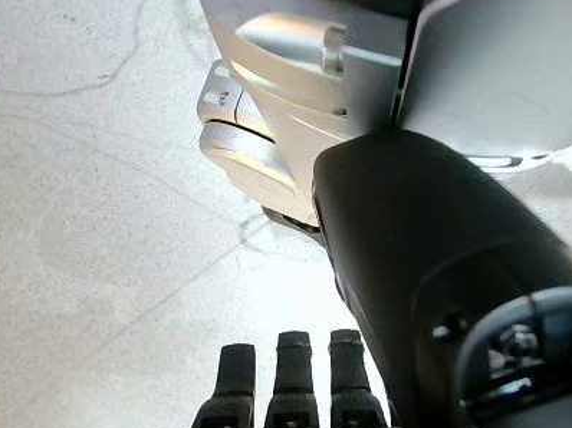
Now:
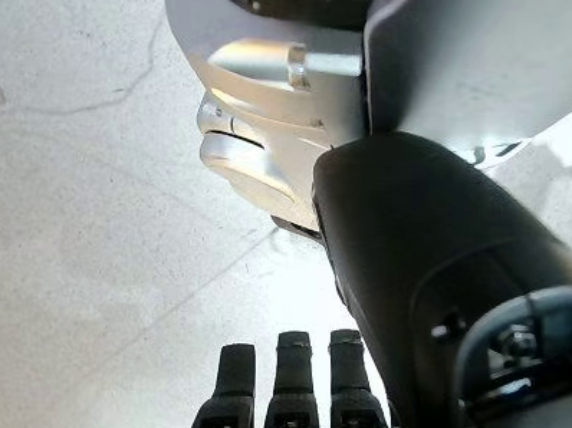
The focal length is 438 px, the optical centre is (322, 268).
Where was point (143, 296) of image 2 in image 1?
[128, 289]
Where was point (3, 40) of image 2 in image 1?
out of view
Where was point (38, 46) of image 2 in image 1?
[19, 29]
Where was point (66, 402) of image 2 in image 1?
[48, 398]
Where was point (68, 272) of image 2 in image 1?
[50, 263]
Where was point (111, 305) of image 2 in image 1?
[95, 298]
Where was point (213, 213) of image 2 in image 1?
[202, 204]
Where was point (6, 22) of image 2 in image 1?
out of view
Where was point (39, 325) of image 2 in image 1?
[19, 318]
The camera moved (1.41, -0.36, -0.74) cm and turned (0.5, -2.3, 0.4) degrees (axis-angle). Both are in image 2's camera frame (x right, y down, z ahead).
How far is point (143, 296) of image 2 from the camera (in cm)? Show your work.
In image 1: (128, 289)
Lens distortion: small
Corrected for the turn = (128, 289) rotated by (-0.5, 2.3, -0.4) degrees = (149, 294)
Shift in x = 149 - 143 = 6 px, too small to triangulate
Depth by eye ~ 74.5 cm
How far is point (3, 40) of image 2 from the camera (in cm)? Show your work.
In image 1: out of view, so can't triangulate
Depth by eye ~ 75.9 cm
